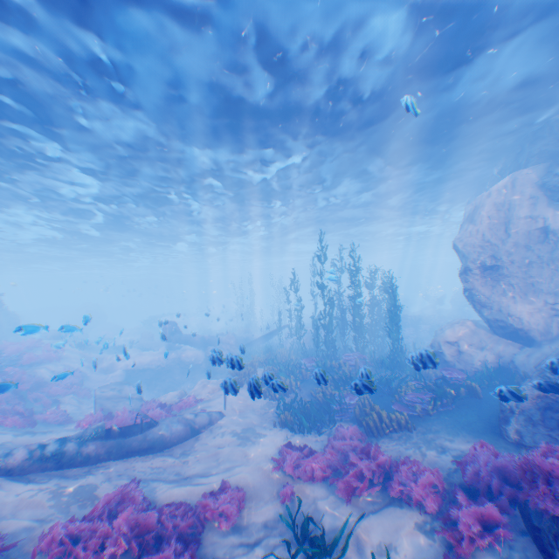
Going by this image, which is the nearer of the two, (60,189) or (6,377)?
(6,377)

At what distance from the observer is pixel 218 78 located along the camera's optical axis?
979 centimetres

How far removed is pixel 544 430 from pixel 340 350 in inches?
509

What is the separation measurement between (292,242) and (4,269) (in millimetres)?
52763

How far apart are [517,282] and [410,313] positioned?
93.6ft

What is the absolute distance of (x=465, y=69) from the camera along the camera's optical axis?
9.99 meters

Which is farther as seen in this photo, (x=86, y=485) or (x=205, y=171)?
(x=205, y=171)

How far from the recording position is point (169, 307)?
6353cm

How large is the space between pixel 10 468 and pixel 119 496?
3341 mm

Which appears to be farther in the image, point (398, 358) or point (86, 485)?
point (398, 358)

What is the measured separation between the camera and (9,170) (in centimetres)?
1541

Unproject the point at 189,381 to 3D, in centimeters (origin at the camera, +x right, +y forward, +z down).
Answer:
(-772, 2411, 878)

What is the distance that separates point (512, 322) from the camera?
39.1ft

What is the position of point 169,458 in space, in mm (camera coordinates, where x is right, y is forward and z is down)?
(-3557, 9070, 5796)

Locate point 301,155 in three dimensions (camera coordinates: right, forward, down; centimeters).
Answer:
(124, 1551, -686)

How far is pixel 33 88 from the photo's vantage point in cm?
981

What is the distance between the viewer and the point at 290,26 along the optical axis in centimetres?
806

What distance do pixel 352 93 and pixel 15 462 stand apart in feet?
51.8

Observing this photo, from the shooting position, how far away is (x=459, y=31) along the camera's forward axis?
334 inches

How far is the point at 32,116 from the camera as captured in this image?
1123cm

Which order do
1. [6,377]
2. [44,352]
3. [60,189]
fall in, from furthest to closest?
[44,352] > [60,189] > [6,377]

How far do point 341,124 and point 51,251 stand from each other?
41093mm

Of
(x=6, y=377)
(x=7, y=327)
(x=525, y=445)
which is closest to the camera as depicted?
(x=525, y=445)
